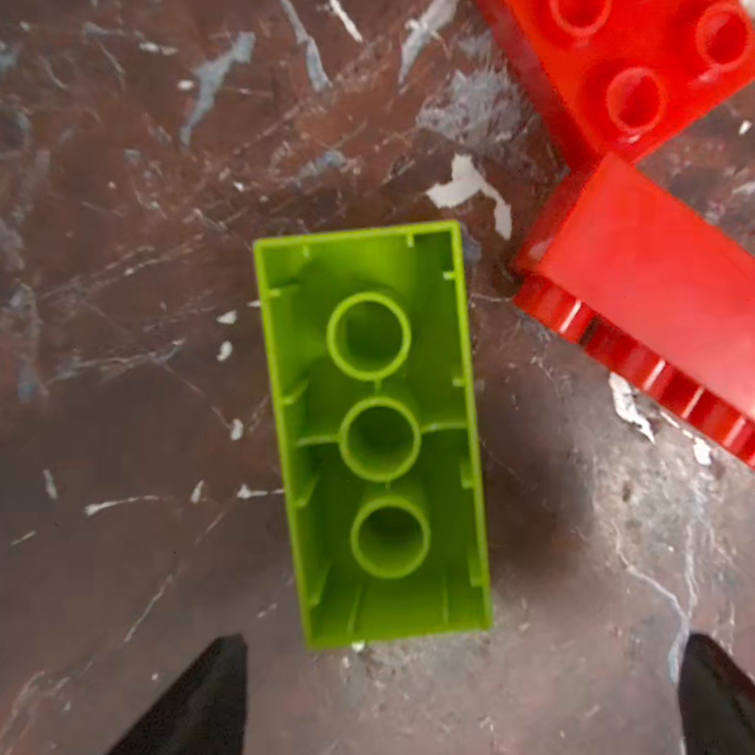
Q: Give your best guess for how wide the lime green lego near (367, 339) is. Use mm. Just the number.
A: 32
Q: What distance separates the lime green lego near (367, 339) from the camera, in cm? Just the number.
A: 10.3
